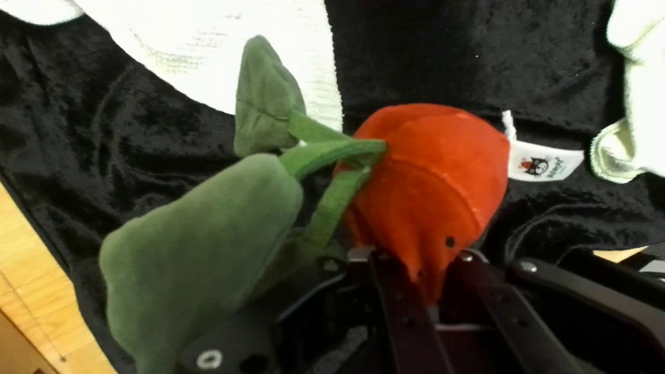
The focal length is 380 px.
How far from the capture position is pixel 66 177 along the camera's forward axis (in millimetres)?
265

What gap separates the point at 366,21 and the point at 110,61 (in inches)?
7.10

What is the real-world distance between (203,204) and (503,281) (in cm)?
9.2

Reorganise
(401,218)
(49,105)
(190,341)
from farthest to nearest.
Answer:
(49,105) > (401,218) > (190,341)

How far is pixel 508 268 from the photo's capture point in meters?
0.124

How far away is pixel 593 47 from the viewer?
30.1cm

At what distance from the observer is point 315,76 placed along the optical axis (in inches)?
10.64

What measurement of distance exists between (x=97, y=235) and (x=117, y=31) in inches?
5.52

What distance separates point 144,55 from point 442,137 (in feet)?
0.686

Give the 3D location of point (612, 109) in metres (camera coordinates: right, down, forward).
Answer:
(0.227, -0.064, 0.309)

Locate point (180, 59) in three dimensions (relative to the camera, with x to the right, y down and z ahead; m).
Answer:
(-0.101, -0.086, 0.253)

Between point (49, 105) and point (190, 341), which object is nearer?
point (190, 341)

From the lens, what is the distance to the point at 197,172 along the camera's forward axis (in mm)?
276

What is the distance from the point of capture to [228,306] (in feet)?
0.378

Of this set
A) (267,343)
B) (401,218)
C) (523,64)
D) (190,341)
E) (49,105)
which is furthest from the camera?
(523,64)

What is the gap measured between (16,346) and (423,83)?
348mm

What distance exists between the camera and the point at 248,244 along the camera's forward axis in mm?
114

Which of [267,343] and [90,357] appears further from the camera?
[90,357]

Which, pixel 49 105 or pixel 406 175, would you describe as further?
pixel 49 105

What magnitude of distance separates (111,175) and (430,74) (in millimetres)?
244

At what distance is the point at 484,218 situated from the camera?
0.132 m

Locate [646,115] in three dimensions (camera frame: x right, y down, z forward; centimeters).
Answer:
(23.2, -5.4, 28.2)

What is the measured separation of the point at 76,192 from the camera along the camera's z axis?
267 millimetres
